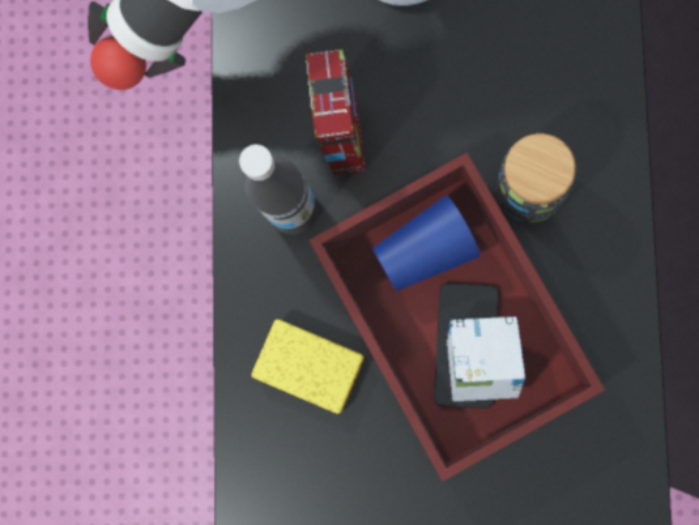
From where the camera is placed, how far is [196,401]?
1885mm

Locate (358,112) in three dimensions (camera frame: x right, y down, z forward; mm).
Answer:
(11, -180, 1109)

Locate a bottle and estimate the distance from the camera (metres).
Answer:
(278,190), 0.929 metres

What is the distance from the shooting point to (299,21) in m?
1.132

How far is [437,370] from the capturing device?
1.045m

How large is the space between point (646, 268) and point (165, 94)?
1244mm

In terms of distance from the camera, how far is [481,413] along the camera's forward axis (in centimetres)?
104.1

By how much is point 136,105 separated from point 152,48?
3.404 feet

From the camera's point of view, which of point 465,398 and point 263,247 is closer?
point 465,398

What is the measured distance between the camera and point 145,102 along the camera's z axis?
1.986 metres

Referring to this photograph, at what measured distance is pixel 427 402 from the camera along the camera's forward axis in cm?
104.9

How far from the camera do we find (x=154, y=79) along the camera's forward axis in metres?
1.991

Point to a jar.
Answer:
[536,178]

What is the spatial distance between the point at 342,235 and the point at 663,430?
1.406 ft

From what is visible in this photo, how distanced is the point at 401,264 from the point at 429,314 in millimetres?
90

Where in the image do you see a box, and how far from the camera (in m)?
(485,358), 0.973 m

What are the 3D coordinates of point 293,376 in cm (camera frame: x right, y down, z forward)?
(-6.4, 13.0, 103.9)

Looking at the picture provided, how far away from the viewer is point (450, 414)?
3.427 ft

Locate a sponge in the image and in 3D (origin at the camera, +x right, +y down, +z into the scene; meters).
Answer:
(308, 366), at (-0.046, 0.118, 1.039)
